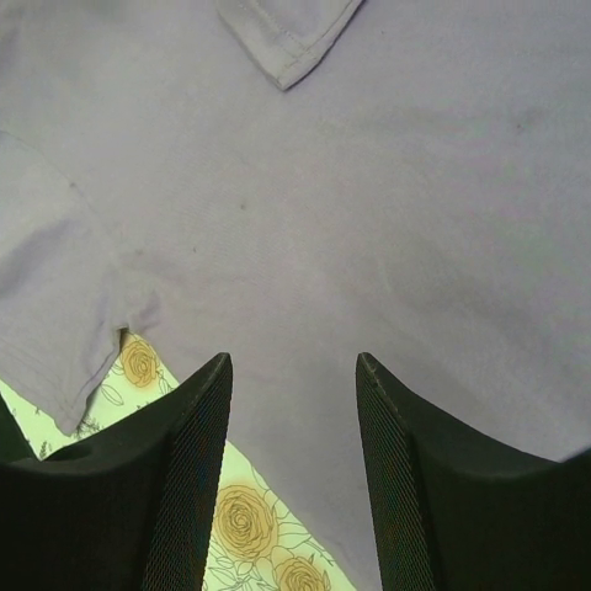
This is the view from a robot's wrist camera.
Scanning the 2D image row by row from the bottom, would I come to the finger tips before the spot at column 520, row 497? No.
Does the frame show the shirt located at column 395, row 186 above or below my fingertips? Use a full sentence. The shirt located at column 395, row 186 appears above the fingertips in the frame.
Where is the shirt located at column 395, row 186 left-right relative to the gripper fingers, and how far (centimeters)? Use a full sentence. The lateral move that lines the hand up with the shirt located at column 395, row 186 is 4.4cm right.
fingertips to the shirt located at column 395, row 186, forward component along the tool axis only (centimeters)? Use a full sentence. Projected onto the approach axis, the distance from the fingertips to the shirt located at column 395, row 186 comes to 9.2cm.
